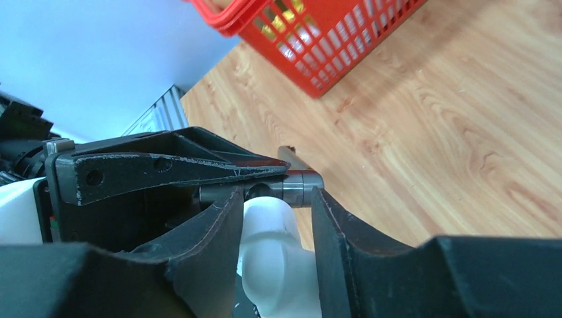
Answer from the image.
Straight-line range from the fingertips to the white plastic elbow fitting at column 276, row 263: 3.9 cm.
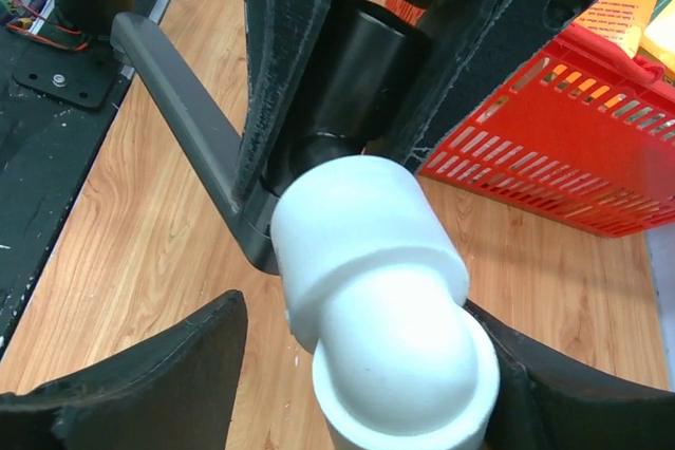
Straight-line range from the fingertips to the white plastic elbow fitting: 7.3 cm.
